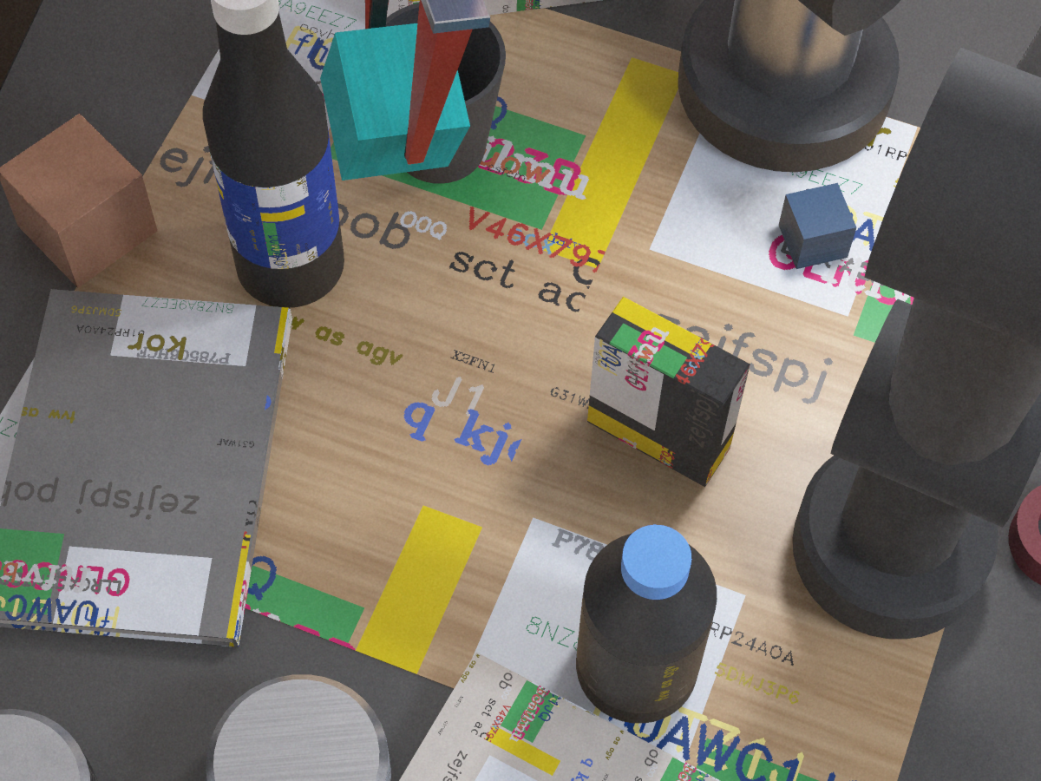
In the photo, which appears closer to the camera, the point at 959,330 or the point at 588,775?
the point at 959,330

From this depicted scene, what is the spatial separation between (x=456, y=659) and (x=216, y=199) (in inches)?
12.10

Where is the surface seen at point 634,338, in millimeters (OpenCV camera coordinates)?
(56, -25, 933)

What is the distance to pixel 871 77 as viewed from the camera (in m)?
1.082

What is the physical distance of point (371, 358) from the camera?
3.384ft

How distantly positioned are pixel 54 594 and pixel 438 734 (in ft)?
0.672

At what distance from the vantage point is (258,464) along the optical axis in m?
0.987

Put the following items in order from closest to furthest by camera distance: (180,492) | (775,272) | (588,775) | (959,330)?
(959,330)
(588,775)
(180,492)
(775,272)

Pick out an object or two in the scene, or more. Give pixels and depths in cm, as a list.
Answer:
- bottle [644, 625]: 84.6 cm

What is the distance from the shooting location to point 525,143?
1.100 m

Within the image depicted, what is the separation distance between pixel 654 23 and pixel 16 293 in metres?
0.404

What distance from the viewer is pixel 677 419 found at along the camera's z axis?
95.5 cm

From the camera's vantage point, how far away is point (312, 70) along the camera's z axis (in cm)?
112.4

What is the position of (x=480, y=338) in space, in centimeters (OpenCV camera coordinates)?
(-2.2, -2.8, 103.8)

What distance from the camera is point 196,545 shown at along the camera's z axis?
37.98 inches

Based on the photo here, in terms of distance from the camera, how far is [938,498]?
84.3 cm

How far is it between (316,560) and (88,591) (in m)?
0.114

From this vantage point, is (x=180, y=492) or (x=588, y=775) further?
(x=180, y=492)
